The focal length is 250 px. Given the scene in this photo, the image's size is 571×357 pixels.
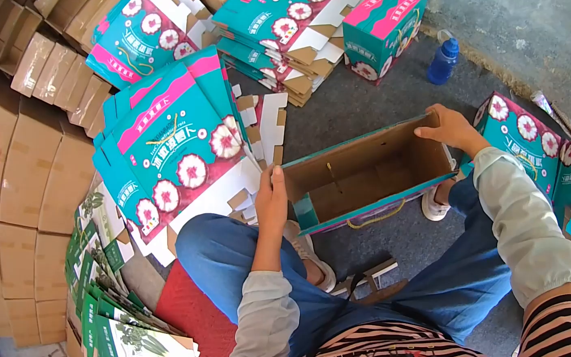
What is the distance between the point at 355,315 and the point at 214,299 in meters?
0.251

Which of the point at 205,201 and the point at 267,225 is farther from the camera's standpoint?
the point at 205,201

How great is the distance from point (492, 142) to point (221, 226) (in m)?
0.736

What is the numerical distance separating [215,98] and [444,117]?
56.6 cm

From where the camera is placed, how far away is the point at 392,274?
660mm

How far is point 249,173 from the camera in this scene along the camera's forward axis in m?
0.679

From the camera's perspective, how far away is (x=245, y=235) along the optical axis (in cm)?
43.2

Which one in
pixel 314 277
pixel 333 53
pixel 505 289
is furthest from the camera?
pixel 333 53

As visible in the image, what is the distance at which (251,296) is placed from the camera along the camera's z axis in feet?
1.162

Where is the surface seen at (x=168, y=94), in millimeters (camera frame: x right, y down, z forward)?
(-347, -233, 637)

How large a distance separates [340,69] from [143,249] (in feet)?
3.003

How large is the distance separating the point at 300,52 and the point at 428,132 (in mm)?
546

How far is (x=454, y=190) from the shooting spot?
0.509 meters

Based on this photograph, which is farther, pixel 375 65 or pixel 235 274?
pixel 375 65

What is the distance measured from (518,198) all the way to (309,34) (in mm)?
788

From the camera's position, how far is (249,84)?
0.891 meters

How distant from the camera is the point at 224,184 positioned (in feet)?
2.216

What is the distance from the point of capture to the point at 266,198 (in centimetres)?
43.1

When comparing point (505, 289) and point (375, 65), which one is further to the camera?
point (375, 65)

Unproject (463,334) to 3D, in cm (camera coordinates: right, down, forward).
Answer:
(31.4, 30.5, 31.2)

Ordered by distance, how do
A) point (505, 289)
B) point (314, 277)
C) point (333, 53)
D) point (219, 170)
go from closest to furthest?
1. point (505, 289)
2. point (314, 277)
3. point (219, 170)
4. point (333, 53)

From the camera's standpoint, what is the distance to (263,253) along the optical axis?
398mm

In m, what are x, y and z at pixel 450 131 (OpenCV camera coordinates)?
(0.271, -0.079, 0.345)
